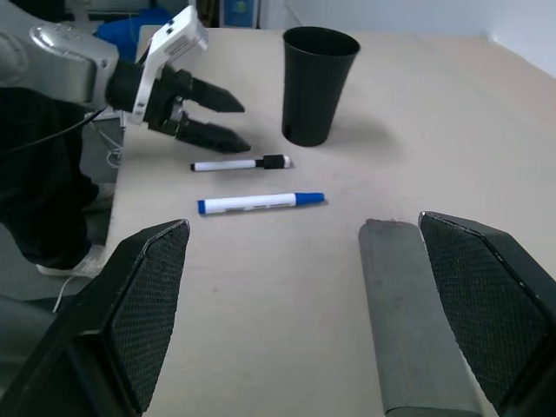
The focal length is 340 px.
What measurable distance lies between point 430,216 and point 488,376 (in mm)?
42

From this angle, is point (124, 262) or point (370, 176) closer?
point (124, 262)

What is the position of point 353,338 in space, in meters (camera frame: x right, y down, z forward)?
(0.058, 0.095, 0.252)

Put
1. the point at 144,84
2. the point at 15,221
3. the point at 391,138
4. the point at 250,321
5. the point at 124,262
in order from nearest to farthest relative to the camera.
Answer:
the point at 124,262 → the point at 250,321 → the point at 144,84 → the point at 391,138 → the point at 15,221

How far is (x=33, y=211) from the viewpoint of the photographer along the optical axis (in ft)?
2.71

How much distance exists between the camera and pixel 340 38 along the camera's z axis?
0.39 metres

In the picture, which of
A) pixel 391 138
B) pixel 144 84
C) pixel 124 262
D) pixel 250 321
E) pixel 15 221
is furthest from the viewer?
pixel 15 221

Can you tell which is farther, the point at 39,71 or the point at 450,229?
the point at 39,71

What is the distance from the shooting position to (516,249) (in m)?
0.07

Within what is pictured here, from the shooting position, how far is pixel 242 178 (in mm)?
375

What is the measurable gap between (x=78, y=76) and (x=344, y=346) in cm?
31.9

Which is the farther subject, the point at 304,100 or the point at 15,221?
the point at 15,221

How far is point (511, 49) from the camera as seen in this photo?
2.386 feet

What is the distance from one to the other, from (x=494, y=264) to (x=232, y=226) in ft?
0.88

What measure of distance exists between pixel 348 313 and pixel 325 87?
23.7cm

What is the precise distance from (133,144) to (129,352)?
0.38 metres

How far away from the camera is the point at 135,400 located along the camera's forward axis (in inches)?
2.54

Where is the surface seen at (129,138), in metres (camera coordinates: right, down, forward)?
(-0.172, -0.083, 0.409)

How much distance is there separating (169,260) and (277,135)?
36.8cm

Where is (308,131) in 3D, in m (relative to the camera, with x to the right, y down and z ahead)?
(0.042, -0.092, 0.411)

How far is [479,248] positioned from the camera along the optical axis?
0.243ft

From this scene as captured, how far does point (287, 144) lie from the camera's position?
426mm

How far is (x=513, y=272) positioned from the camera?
2.55 inches
